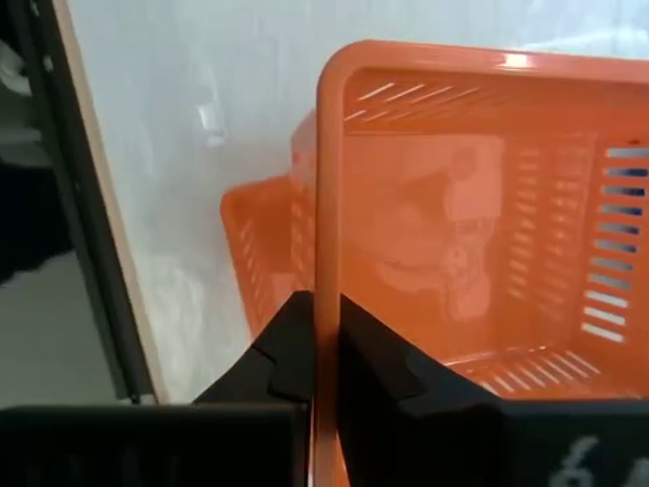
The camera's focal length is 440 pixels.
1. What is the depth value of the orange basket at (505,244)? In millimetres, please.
207mm
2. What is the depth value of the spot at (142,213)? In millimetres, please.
221mm
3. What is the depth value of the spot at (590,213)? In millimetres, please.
206mm
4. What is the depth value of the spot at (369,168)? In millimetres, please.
180mm
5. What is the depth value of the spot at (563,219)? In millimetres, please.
211mm
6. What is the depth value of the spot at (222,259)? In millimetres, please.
234mm
